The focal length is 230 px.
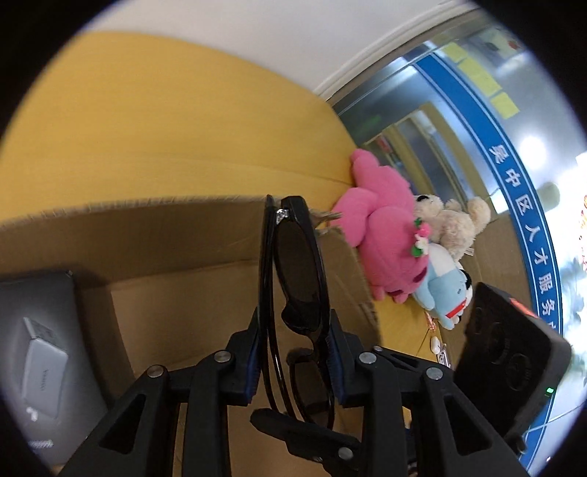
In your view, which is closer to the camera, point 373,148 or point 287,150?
point 287,150

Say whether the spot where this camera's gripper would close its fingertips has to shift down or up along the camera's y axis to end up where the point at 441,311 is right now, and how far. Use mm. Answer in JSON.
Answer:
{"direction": "down", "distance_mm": 78}

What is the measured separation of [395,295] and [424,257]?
124mm

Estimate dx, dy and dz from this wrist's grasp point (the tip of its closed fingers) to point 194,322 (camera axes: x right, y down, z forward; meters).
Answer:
(-0.075, 0.018, 0.023)

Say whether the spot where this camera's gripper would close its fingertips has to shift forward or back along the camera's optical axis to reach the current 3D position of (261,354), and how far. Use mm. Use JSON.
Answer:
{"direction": "back", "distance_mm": 40}

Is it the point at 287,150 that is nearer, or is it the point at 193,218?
the point at 193,218

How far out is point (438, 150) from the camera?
515 millimetres

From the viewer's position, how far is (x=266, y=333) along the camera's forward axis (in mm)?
98

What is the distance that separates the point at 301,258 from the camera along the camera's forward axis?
9.6 centimetres

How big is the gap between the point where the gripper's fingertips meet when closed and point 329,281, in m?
0.092

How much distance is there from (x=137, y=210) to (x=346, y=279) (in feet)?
0.578

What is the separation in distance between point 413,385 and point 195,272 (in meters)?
0.165

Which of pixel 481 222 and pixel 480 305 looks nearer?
pixel 480 305

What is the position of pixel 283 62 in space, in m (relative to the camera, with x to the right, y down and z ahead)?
(-0.029, -0.523, 0.454)

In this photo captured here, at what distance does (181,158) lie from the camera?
200mm

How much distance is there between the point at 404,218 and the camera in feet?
0.963

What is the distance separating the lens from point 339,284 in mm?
210

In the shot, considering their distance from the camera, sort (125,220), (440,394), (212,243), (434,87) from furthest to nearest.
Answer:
1. (434,87)
2. (212,243)
3. (125,220)
4. (440,394)

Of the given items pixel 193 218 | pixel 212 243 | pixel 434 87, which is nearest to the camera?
pixel 193 218

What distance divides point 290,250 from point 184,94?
302 millimetres

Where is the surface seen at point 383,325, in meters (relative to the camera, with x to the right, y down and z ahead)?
(0.149, 0.121, 0.342)

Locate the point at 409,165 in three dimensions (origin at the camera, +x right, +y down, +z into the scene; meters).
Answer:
(0.355, -0.270, 0.590)

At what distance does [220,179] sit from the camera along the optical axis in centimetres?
22.7

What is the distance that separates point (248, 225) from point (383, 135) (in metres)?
0.675

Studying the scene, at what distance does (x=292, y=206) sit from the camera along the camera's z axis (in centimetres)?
9.5

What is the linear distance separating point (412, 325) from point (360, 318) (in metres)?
0.320

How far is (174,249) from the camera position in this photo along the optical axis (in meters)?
0.138
